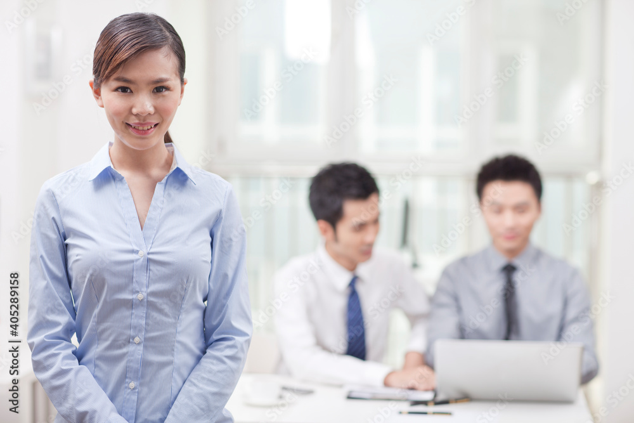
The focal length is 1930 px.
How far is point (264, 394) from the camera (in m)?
4.598
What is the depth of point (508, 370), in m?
4.536
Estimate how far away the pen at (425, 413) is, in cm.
451.8
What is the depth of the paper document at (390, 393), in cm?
464.4
